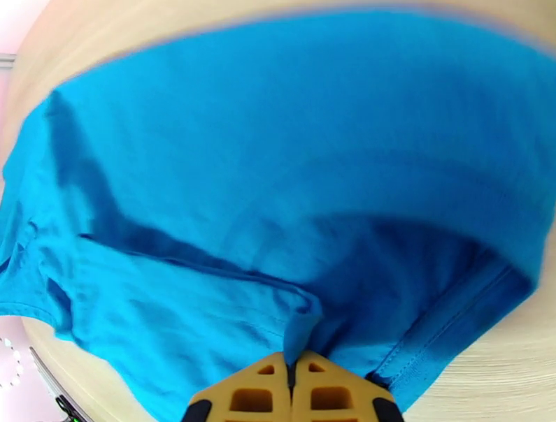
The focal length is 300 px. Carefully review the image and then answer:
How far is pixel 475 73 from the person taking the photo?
7.4 cm

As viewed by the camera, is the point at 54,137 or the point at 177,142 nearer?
the point at 177,142

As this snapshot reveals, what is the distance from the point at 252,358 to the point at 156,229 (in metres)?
0.075

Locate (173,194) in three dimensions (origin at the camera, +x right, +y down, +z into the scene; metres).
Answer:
(-0.048, -0.008, 0.129)

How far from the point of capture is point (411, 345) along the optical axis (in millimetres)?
88

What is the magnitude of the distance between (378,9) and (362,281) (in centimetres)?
10.1

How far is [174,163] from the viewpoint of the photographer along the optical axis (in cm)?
12.8

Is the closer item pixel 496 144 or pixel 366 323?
pixel 496 144

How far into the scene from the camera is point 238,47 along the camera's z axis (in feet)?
0.360

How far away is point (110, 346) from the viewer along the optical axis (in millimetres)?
144

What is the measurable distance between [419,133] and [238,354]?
0.375 ft

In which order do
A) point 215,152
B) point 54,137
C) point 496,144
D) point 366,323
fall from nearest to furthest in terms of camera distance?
point 496,144 < point 366,323 < point 215,152 < point 54,137

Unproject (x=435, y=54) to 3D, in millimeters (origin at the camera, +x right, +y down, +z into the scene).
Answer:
(54, -55, 79)

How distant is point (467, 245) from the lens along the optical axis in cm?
8.0

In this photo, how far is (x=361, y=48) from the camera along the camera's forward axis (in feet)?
0.296

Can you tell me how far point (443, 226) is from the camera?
3.28 inches

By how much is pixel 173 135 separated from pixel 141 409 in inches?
9.18

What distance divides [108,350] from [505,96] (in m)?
0.236

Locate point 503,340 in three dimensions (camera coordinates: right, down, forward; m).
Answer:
(0.087, 0.050, 0.078)

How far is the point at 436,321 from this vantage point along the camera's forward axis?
0.084 m

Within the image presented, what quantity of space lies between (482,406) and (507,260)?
0.074m

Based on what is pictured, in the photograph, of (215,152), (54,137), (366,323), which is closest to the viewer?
(366,323)

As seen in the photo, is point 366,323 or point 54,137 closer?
point 366,323
